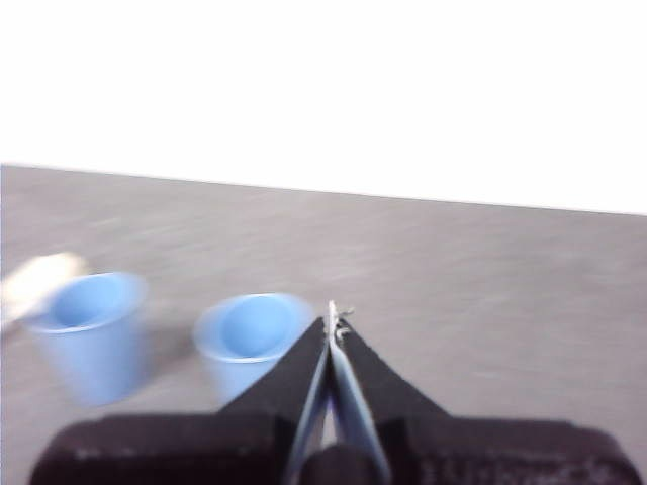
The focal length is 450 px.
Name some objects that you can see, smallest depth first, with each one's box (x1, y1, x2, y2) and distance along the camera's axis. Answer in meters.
- blue cup: [28, 273, 147, 405]; 0.383 m
- blue cup: [194, 294, 313, 405]; 0.400 m
- beige object: [2, 253, 89, 330]; 0.540 m

